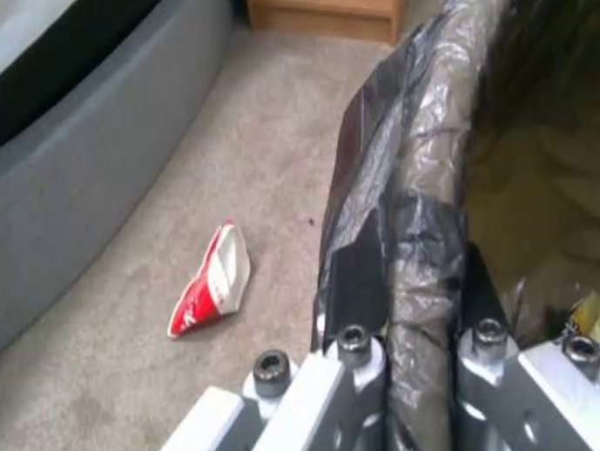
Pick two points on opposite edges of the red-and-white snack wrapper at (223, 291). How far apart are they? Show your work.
True size ≈ 7.2 cm
Edge pixels: (194, 276), (240, 301)
Size in pixels = √((240 − 194)² + (301 − 276)²) = 52 px
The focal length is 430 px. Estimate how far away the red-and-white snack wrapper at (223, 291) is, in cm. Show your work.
Depth = focal length × true size / size in pixels = 430 × 7.2 / 52 = 59.5 cm
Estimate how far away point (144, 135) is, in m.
0.748
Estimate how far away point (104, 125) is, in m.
0.650
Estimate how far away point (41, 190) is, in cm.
56.8
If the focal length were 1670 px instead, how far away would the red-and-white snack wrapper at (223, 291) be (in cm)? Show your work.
Depth = focal length × true size / size in pixels = 1670 × 7.2 / 52 = 231.2 cm
